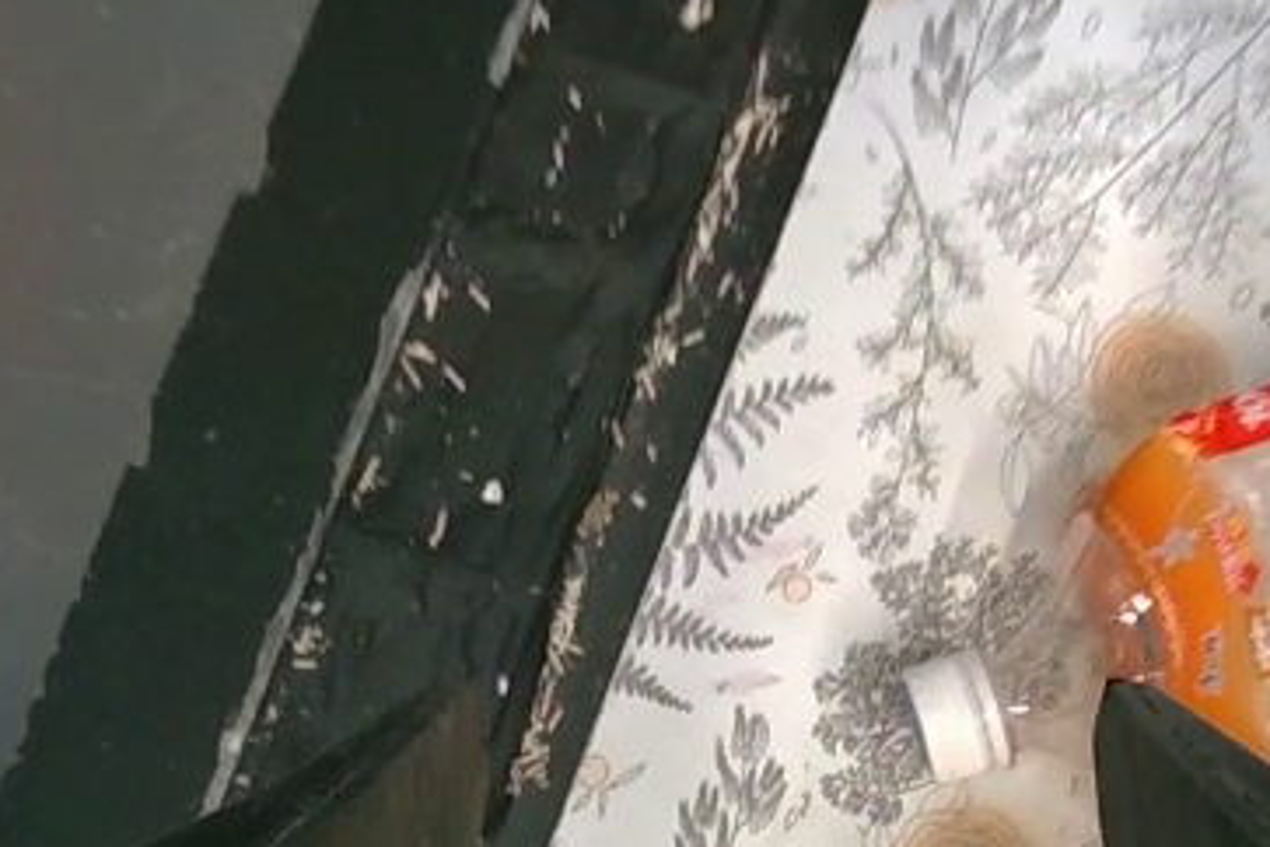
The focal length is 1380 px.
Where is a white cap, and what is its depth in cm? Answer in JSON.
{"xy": [953, 691], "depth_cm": 33.0}
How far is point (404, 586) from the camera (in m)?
0.374
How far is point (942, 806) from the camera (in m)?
0.371
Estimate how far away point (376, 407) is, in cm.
37.8
